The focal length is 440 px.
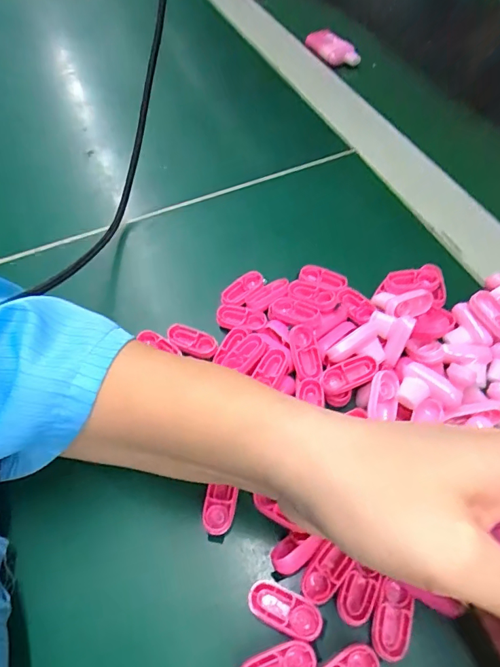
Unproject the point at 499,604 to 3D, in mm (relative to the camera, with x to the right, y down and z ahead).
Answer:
(71, 78, 126)

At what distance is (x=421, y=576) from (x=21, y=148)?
3.963ft

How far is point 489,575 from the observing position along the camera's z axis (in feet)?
0.405

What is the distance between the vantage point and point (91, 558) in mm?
242

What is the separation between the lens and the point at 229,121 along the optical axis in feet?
1.866

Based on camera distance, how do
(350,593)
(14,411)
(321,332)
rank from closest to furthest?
(14,411) → (350,593) → (321,332)

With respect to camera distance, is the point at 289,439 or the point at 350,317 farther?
the point at 350,317

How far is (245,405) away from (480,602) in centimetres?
9.1

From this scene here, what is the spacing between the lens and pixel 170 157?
56.9 centimetres

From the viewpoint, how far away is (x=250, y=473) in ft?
0.529

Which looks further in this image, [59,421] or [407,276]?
[407,276]

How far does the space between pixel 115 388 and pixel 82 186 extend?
926mm

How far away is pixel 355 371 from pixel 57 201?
3.583 feet

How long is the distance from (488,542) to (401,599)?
97 mm

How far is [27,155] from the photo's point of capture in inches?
41.69

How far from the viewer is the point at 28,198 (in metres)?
1.179

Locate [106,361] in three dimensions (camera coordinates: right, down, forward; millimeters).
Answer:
(-62, 12, 190)

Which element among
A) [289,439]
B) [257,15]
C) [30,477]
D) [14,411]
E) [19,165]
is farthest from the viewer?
[19,165]

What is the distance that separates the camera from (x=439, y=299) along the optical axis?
0.290 m

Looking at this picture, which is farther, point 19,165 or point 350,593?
point 19,165

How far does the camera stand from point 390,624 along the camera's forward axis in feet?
0.637

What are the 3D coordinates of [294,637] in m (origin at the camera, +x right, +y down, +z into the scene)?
(0.020, 0.134, 0.193)

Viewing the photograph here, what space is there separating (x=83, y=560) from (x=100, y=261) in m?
0.227
